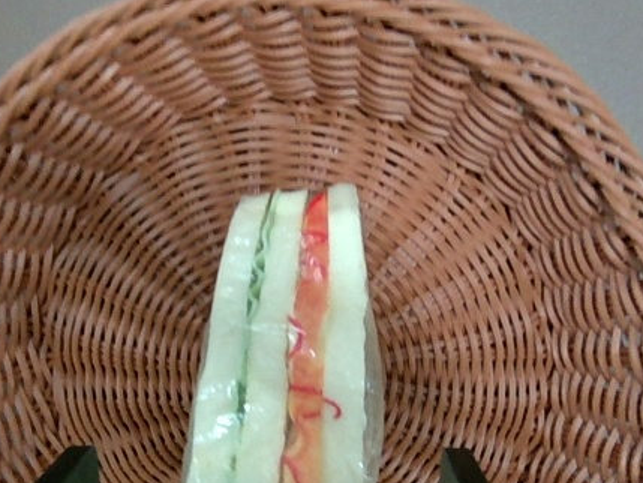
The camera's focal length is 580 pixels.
[request] How far away along the pointing direction is the reddish-brown wicker basket at 538,203 from the gripper fingertips? I need it in cm. Tell me briefly.
[reply] Something like 6.4 cm.
[request] Looking through the gripper camera, what's the vertical distance between the gripper's aim line and the reddish-brown wicker basket at 538,203? I need it in cm. Tell me briefly.
[reply] Nudge it 6.8 cm up.
[request] Please report the distance between the fingertips and the sandwich at 284,413. I need it in cm. Tell me briefly.
[reply] That's about 1.2 cm.
[request] can u tell if the reddish-brown wicker basket at 538,203 is left or right of gripper
Tell me briefly.
[reply] Right, that's it.
